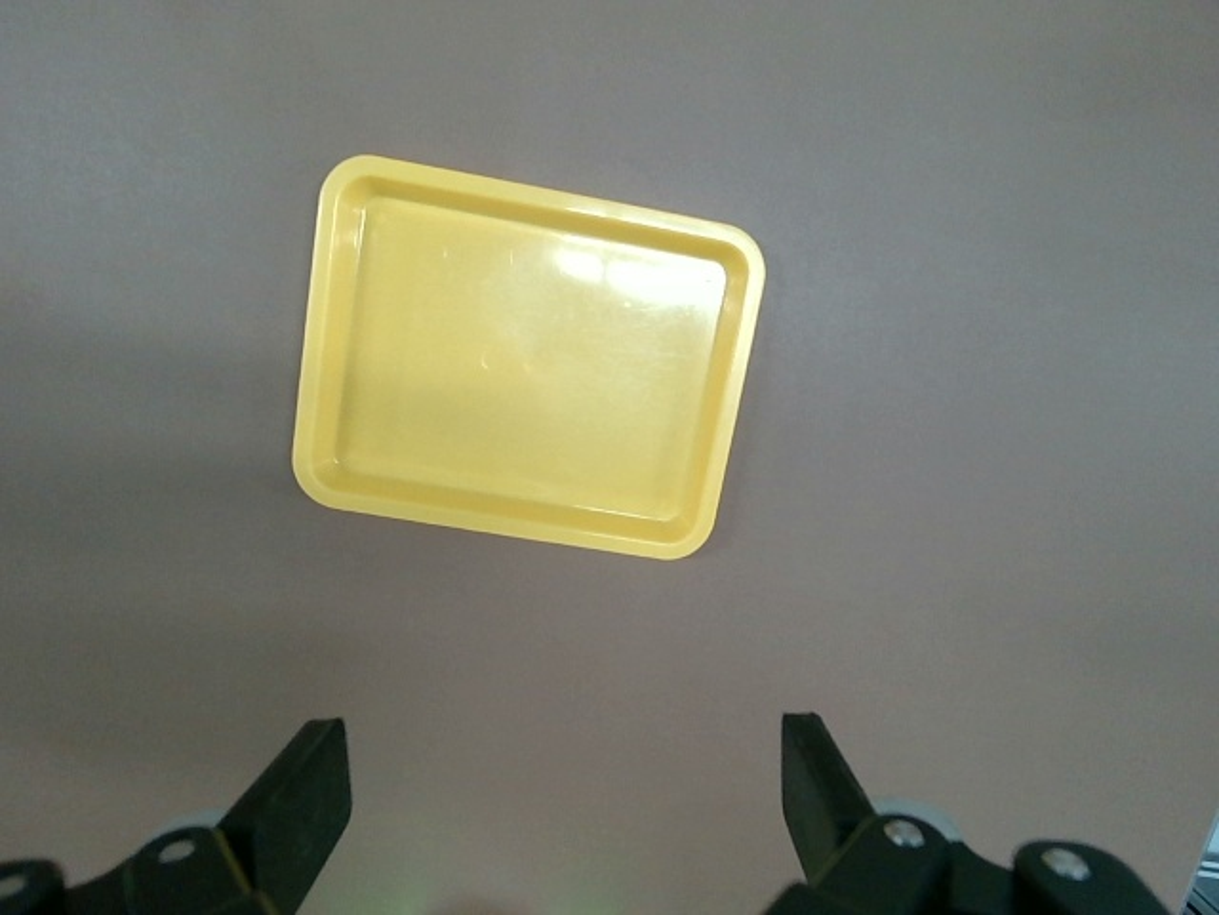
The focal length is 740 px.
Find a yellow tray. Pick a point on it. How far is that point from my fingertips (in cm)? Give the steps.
Where the fingertips would meet: pixel (565, 729), depth ≈ 16.4 cm
Yellow tray: pixel (524, 355), depth ≈ 58.6 cm
Forward = object depth − fingertip depth = 58.6 − 16.4 = 42.2 cm
Right of the fingertips ≈ -6.0 cm
Down from the fingertips ≈ -14.3 cm
Total distance = √(forward² + right² + down²) = √(42.2² + (-6.0)² + (-14.3)²) = 45.0 cm
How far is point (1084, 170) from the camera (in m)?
0.576
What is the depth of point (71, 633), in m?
0.611
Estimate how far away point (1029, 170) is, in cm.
57.4
